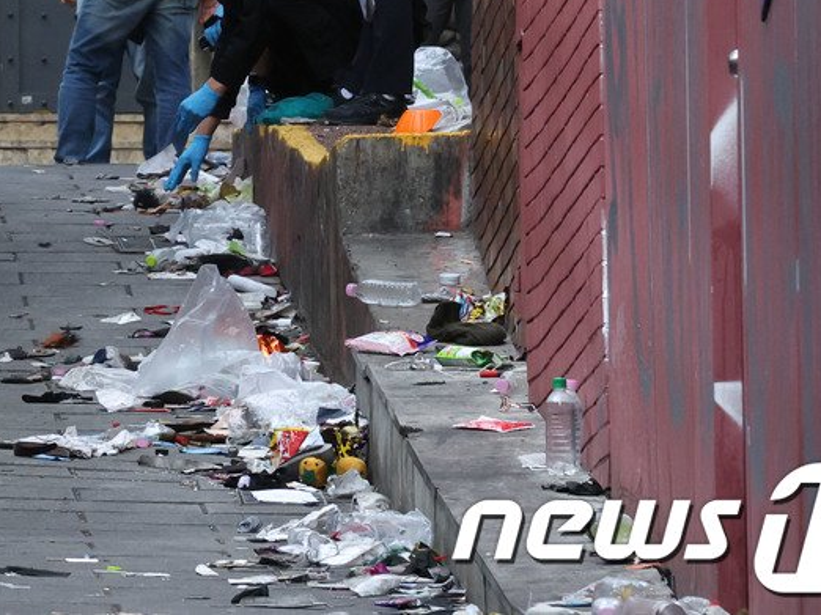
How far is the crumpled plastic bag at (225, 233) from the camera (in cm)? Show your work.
Edges: (166, 233), (266, 235)
Real size ≈ 39.9 cm
Size in pixels = √((266 − 166)² + (235 − 233)²) = 100 px
Focal length ≈ 6530 px
Depth = focal length × real size / size in pixels = 6530 × 39.9 / 100 = 2605.5 cm
